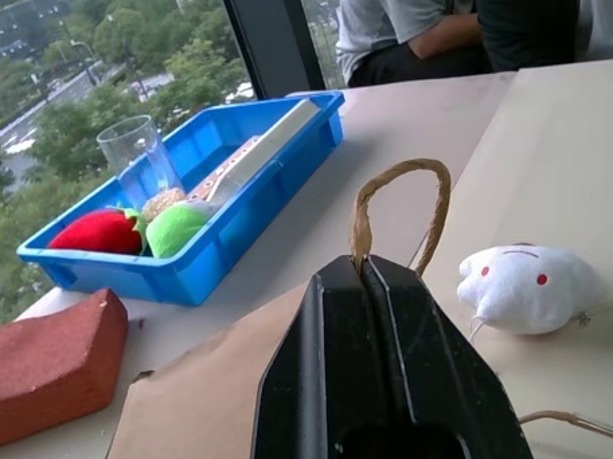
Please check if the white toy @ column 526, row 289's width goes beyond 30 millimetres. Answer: Yep.
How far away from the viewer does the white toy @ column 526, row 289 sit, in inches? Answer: 11.9
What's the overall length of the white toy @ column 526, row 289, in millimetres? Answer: 82
